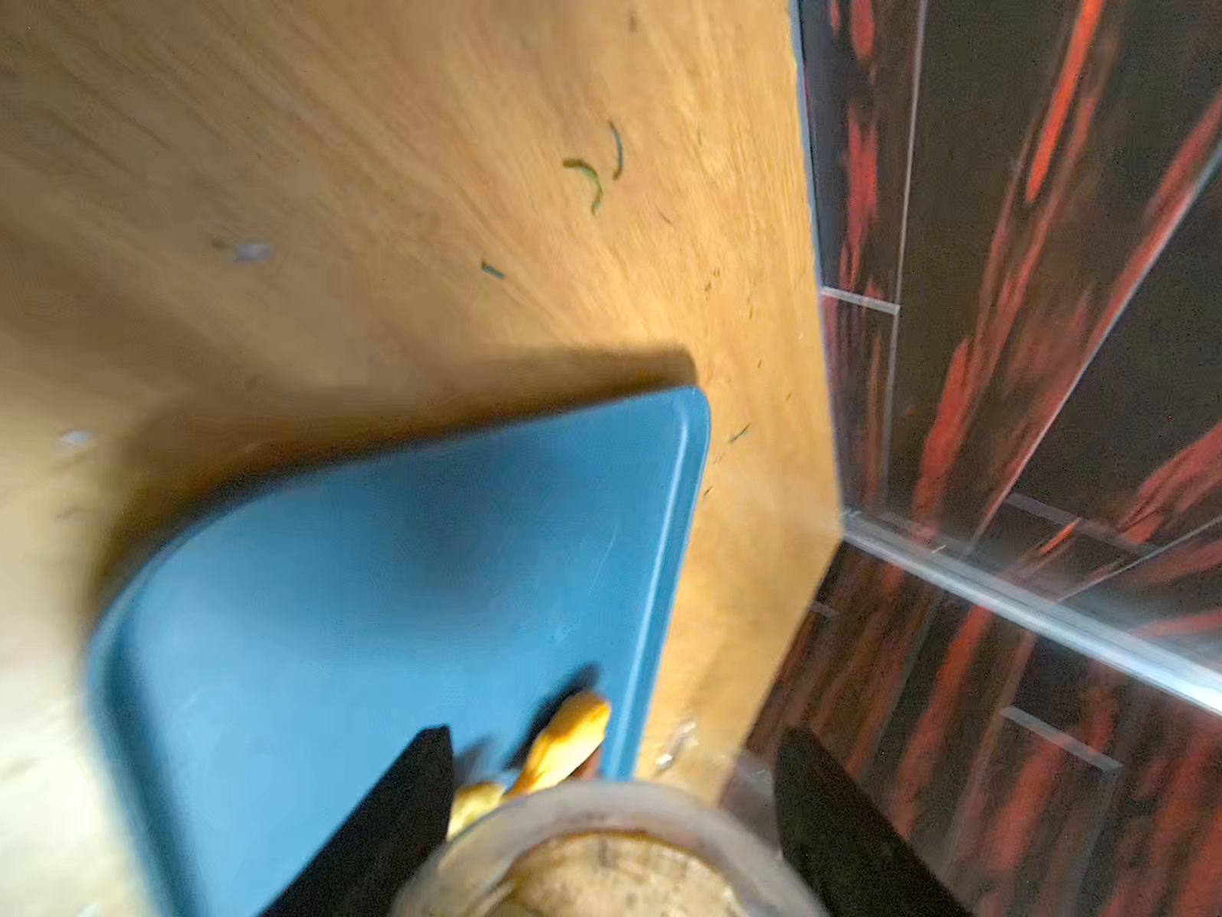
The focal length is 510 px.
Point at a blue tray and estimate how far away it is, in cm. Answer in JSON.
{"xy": [406, 590], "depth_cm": 15.0}
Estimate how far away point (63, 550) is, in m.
0.088
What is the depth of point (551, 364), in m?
0.166
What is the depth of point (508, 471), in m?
0.165
